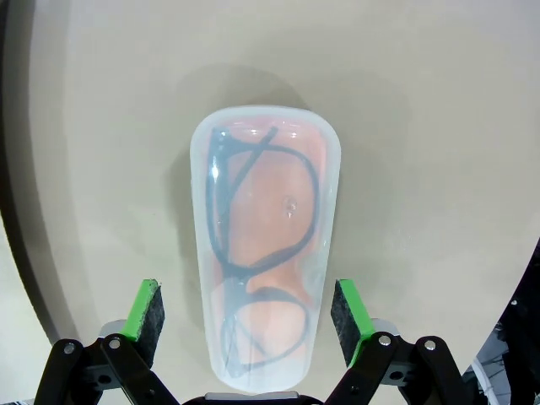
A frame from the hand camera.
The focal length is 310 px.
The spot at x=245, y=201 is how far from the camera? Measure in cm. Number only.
14.5
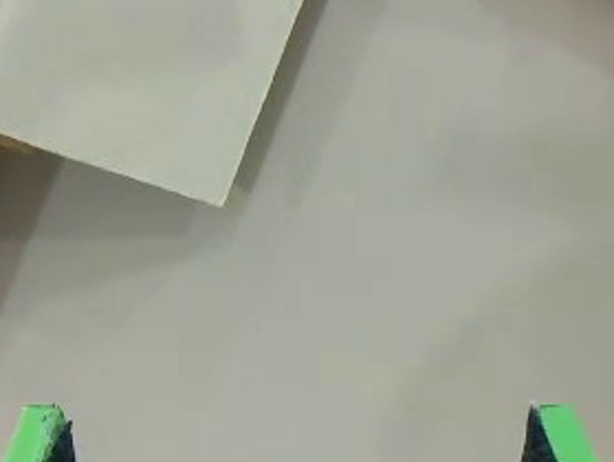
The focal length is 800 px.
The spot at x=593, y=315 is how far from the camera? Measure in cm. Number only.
38.0
